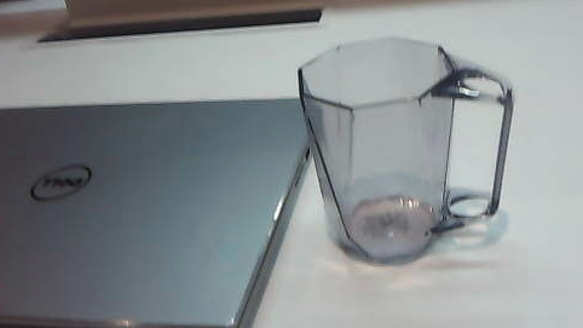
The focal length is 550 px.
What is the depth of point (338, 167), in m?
0.272
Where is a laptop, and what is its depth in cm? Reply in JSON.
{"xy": [110, 225], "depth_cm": 33.6}
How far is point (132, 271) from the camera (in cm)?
30.0
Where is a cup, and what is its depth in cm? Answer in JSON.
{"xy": [376, 110], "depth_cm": 24.5}
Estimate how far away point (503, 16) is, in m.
0.596
